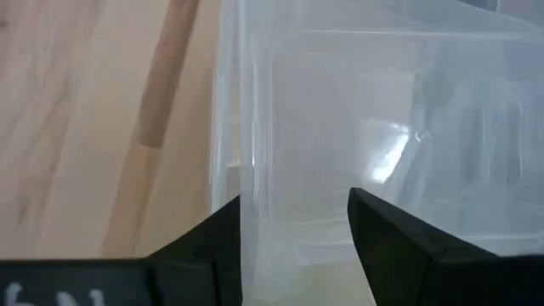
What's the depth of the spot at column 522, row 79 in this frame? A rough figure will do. 24 centimetres
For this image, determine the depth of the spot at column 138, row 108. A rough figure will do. 22 centimetres
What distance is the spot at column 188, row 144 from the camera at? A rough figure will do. 20 centimetres
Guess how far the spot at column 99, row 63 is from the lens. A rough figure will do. 21 centimetres
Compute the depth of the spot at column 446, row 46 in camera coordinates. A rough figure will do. 24 centimetres
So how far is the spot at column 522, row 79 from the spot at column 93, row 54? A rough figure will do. 36 centimetres
